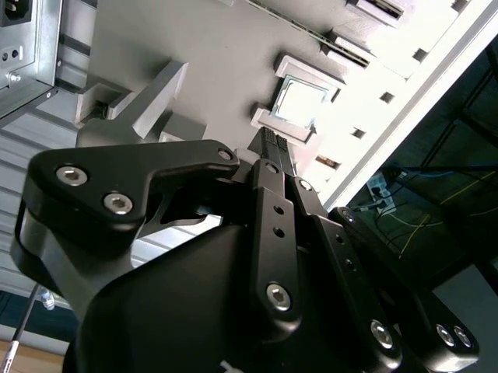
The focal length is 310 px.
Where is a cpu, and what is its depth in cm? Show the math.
Location: (301, 102)
Endpoints: (278, 93), (318, 110)
Apparent size = √((318 − 278)² + (110 − 93)²) = 43 px
Actual size ≈ 3.7 cm
Distance = focal length × actual size / apparent size = 310 × 3.7 / 43 = 26.7 cm
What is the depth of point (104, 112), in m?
0.269
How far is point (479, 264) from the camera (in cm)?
112.2
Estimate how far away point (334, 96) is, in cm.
25.3
